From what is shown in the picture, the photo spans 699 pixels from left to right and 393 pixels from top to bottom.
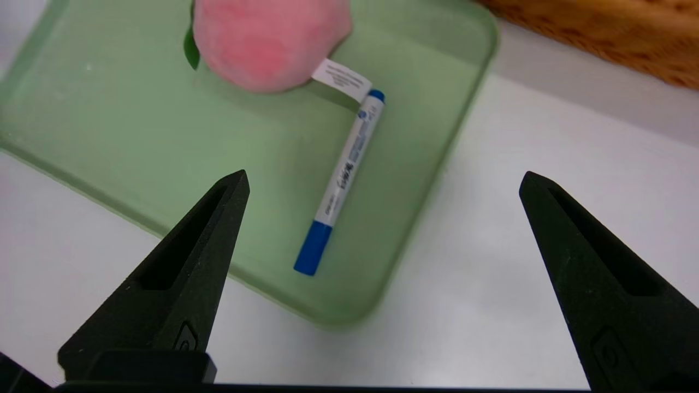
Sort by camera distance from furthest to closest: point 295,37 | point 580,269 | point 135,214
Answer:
point 135,214 > point 295,37 > point 580,269

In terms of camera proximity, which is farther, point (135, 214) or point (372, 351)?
point (135, 214)

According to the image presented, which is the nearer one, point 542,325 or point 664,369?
point 664,369

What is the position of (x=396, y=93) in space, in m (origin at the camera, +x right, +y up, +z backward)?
(0.034, 0.083, -0.278)

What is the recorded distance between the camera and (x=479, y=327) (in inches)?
9.62

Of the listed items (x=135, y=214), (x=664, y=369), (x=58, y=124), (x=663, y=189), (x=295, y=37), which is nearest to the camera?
(x=664, y=369)

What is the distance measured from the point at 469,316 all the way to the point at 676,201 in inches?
6.48

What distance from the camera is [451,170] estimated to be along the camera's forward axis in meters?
0.26

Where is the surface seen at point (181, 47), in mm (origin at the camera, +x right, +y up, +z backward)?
(-150, 132, -308)

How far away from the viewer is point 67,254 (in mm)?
289

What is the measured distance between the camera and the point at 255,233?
0.893 ft

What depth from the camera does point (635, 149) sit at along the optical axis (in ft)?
0.83

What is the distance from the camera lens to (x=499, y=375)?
9.36 inches

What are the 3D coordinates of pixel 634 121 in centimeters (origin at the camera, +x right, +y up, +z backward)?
(20.6, 5.6, -25.6)

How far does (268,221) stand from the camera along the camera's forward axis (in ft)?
0.89

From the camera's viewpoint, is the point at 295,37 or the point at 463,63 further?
the point at 463,63

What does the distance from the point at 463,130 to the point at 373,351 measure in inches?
6.90

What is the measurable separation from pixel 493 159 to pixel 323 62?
0.15 m

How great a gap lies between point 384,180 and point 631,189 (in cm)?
17.5

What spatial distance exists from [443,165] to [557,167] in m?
0.08

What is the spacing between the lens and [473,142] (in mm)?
266

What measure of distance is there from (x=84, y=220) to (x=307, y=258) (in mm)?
197

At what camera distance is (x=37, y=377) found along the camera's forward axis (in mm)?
296
